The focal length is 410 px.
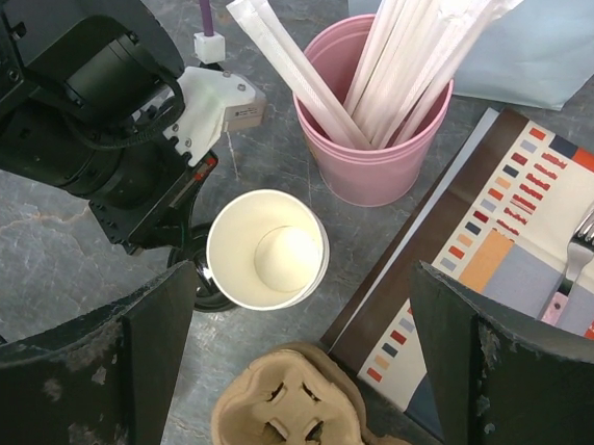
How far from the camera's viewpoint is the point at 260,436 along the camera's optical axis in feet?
1.121

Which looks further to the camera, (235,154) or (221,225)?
(235,154)

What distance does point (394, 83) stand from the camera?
0.290 m

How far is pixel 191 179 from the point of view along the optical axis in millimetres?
297

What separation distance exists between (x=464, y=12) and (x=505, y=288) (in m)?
0.257

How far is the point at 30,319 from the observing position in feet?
1.470

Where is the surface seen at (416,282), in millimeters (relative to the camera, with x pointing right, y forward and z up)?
(41, 140, -21)

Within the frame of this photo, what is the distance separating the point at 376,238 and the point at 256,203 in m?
0.141

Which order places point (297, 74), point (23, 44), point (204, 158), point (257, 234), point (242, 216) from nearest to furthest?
point (23, 44)
point (297, 74)
point (204, 158)
point (242, 216)
point (257, 234)

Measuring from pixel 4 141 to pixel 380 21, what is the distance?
0.757ft

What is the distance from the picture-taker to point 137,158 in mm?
271

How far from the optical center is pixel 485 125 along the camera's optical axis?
1.307ft

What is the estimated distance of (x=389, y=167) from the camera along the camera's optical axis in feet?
0.961

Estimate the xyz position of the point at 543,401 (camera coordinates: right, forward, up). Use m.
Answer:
(0.040, 0.065, -0.029)

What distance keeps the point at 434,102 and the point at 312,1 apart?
0.266m

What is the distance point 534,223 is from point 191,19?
0.443 m

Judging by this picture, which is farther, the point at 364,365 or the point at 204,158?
the point at 364,365

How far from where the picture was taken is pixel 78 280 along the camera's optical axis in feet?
1.468

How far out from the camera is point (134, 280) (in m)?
0.437

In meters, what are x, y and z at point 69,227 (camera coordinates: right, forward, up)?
(-0.256, 0.461, -0.005)

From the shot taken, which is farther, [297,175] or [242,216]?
[297,175]

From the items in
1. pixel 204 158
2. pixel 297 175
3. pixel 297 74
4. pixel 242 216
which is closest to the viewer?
pixel 297 74

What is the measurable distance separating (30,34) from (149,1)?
37.9 centimetres
